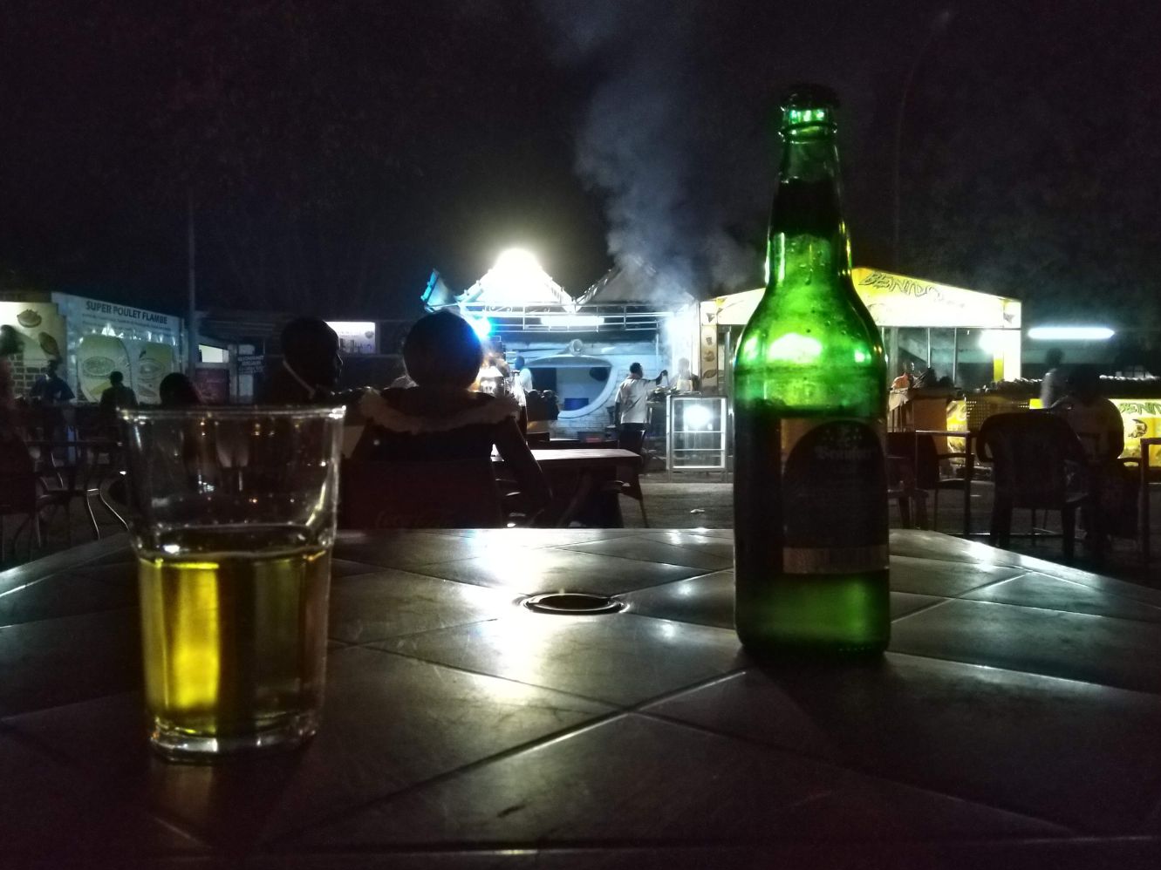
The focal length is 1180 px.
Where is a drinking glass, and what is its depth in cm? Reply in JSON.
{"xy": [232, 571], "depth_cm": 40.4}
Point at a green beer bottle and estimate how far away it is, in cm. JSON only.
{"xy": [809, 423], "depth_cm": 47.6}
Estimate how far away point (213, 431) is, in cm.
41.8
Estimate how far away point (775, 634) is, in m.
0.499
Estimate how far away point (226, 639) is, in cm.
39.7
